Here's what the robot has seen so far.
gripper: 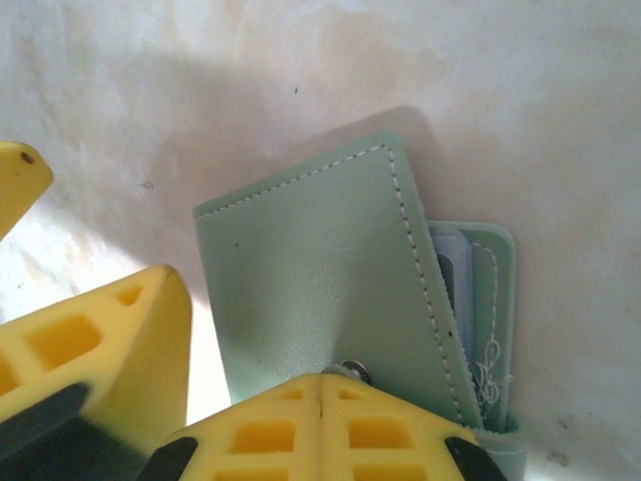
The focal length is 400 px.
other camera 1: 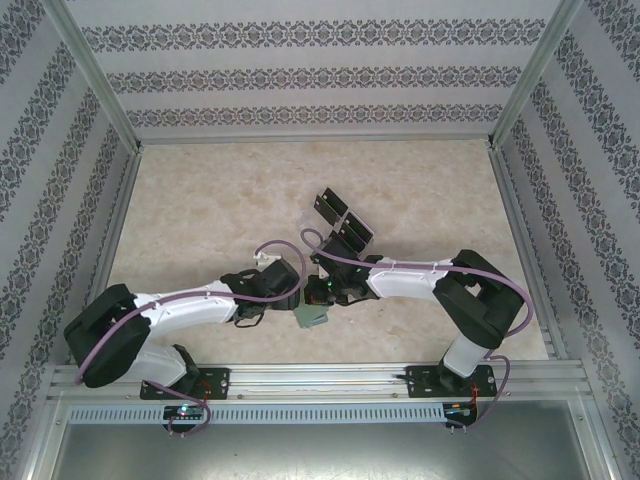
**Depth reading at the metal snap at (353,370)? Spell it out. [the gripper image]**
ninety-one millimetres

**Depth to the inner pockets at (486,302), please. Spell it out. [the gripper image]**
seventy-nine millimetres

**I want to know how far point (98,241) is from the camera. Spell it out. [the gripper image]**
one hundred seventy-one millimetres

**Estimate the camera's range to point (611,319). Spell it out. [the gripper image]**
seventy-two millimetres

